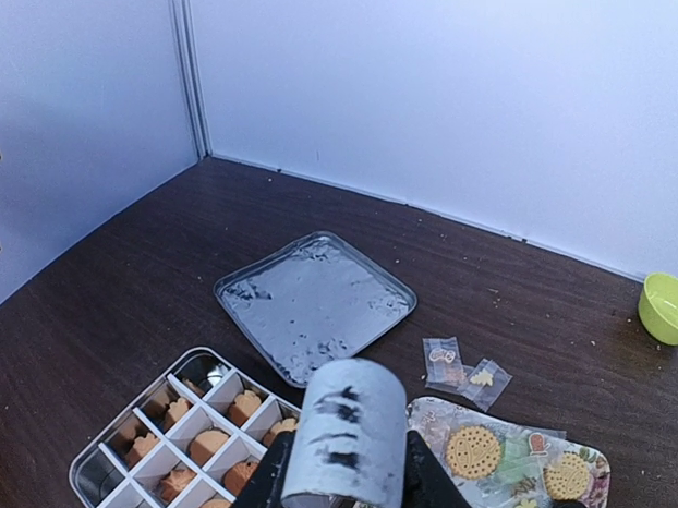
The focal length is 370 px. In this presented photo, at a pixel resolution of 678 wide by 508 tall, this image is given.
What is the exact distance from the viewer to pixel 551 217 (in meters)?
0.503

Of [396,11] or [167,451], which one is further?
[396,11]

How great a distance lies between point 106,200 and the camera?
0.613 m

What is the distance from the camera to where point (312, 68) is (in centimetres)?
56.3

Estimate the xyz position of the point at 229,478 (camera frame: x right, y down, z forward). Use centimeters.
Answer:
(-9.0, 18.3, 25.5)

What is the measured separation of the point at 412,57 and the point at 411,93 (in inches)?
2.20

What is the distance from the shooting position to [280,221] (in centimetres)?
56.7

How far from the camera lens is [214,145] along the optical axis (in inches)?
30.74

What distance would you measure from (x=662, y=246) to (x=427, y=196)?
40.4 cm

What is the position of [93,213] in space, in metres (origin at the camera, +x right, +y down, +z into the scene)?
(-0.467, -0.076, 0.594)

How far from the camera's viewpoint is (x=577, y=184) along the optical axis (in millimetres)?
454

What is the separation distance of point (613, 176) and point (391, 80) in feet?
1.175

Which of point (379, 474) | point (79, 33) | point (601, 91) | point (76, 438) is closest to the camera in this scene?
point (379, 474)

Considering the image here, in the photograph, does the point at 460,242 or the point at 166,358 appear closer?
the point at 166,358

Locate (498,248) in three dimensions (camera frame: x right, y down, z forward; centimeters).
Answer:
(23.5, -0.8, 51.2)

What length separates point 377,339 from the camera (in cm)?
39.3

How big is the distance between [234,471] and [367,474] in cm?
25.5

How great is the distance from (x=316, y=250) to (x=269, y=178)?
24.4 cm

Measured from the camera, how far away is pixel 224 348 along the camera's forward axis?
1.262 feet

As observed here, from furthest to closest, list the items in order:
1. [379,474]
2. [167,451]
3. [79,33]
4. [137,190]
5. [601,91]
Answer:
[137,190], [79,33], [601,91], [167,451], [379,474]

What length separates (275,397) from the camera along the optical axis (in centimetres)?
28.6

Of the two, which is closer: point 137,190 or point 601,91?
point 601,91

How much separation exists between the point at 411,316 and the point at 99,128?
0.618m
